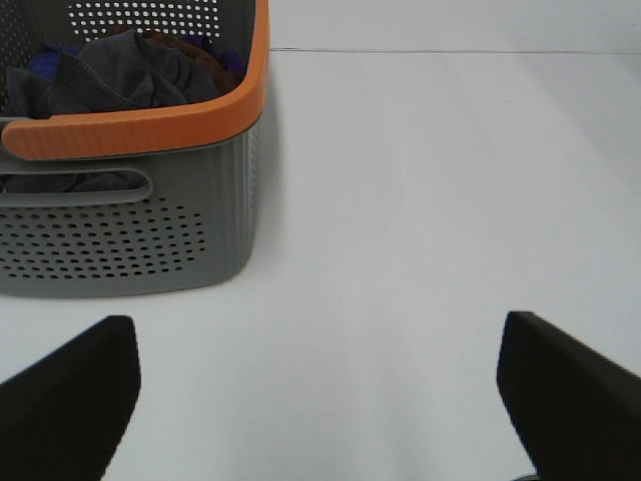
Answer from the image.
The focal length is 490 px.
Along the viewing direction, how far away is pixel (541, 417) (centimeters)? About 10 centimeters.
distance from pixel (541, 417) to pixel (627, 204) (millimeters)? roughly 526 millimeters
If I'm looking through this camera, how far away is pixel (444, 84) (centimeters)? 68 centimeters, roughly.
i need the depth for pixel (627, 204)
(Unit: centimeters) Roughly 54 centimeters from the viewpoint.
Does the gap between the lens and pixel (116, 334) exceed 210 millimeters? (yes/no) No.
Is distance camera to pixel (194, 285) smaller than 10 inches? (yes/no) No.
